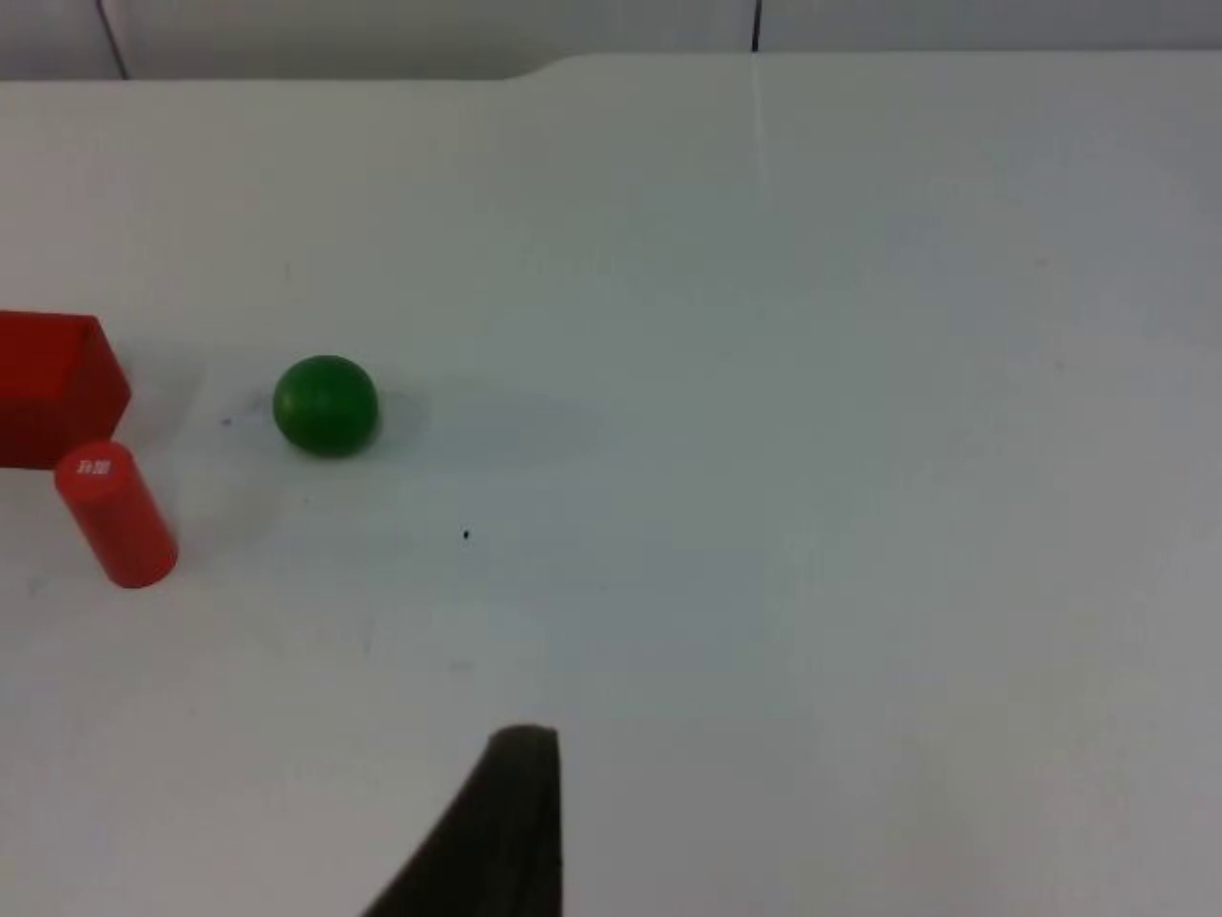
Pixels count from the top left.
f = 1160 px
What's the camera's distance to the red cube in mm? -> 481
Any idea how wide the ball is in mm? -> 45
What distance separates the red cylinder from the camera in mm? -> 442
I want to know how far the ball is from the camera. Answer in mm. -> 499
